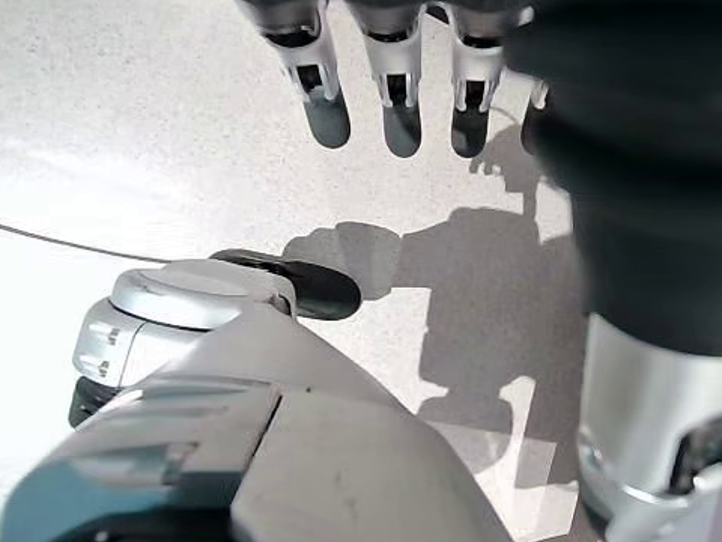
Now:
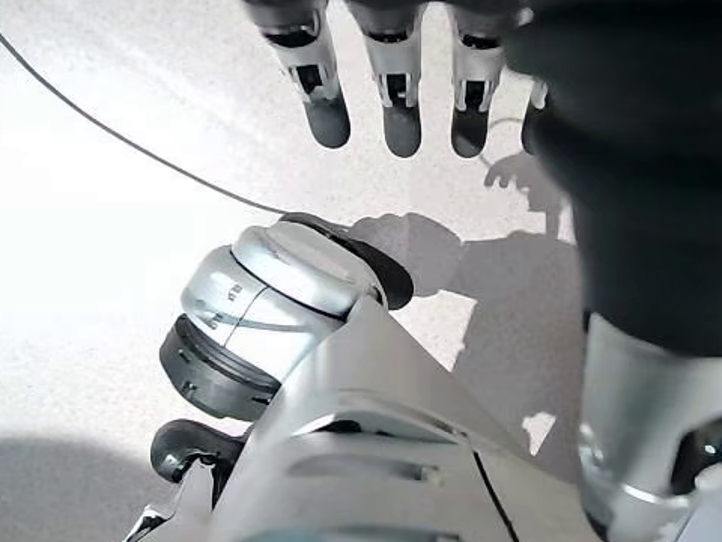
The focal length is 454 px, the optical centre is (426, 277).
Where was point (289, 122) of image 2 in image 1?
[187, 167]
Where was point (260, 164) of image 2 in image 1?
[171, 215]
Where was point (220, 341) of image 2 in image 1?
[114, 384]
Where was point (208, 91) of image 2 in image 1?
[96, 158]
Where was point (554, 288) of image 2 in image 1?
[496, 253]
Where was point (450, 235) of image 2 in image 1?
[382, 232]
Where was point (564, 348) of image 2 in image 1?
[523, 307]
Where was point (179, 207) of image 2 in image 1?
[101, 279]
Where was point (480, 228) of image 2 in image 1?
[409, 216]
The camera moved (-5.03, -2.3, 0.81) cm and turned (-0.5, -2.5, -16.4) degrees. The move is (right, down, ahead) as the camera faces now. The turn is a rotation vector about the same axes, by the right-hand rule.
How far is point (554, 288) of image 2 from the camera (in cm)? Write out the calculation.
In image 1: (496, 253)
Lens distortion: small
With the camera's turn undone = (496, 253) rotated by (0.5, 2.5, 16.4) degrees = (521, 273)
Parallax in x = 521 - 554 = -33 px
Pixels from centre = 521 - 426 = 95 px
Depth = (focal length * move right - pixels from centre * move ahead) / parallax = (454 * (-5.03) - 95 * 0.81) / (-33) = (-2283.62 - 76.95) / (-33) = -2360.57 / (-33) = 71.5 cm
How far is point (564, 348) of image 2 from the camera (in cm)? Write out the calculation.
In image 1: (523, 307)
Lens distortion: small
With the camera's turn undone = (523, 307) rotated by (0.5, 2.5, 16.4) degrees = (532, 333)
Parallax in x = 532 - 564 = -32 px
Pixels from centre = 532 - 426 = 106 px
Depth = (focal length * move right - pixels from centre * move ahead) / parallax = (454 * (-5.03) - 106 * 0.81) / (-32) = (-2283.62 - 85.86) / (-32) = -2369.48 / (-32) = 74.0 cm
